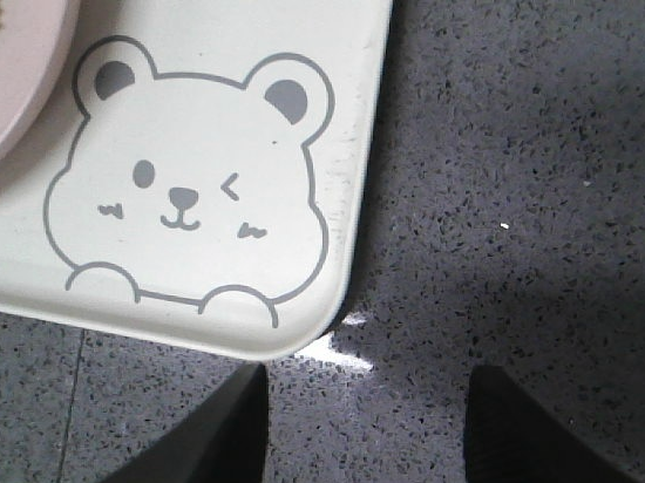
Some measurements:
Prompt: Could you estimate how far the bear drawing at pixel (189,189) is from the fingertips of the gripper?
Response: Estimated at 13.1 centimetres.

